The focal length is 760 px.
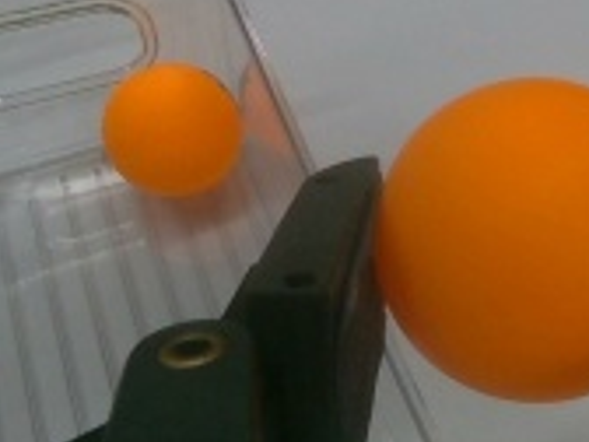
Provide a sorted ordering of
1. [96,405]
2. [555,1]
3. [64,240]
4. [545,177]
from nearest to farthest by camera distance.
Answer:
1. [545,177]
2. [96,405]
3. [64,240]
4. [555,1]

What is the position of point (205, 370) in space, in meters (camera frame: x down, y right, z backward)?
(0.013, -0.007, -0.069)

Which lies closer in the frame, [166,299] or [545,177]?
[545,177]

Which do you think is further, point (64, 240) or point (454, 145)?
point (64, 240)

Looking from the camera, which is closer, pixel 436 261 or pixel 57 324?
pixel 436 261

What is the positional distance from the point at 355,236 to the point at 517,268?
2.1 centimetres

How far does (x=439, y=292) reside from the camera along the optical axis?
0.246 feet

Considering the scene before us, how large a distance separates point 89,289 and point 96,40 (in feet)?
0.310

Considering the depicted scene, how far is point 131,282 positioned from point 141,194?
0.031 m

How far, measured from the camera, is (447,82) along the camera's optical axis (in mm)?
278

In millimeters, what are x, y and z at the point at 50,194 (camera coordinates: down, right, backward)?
(-9, -74, -259)

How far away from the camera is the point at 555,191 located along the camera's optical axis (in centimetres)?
6.7

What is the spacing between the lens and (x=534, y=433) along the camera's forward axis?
8.27 inches

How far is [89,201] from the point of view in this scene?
258mm

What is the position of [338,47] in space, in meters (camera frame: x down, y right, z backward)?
(-0.066, 0.017, -0.288)

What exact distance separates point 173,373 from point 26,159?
21.3 centimetres

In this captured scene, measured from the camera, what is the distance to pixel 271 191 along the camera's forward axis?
0.257m

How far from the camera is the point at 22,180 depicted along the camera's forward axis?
262 mm

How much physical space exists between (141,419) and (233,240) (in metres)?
0.183

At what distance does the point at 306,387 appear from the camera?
2.94 inches

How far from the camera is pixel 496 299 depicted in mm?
70

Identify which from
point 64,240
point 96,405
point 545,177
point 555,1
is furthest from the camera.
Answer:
point 555,1
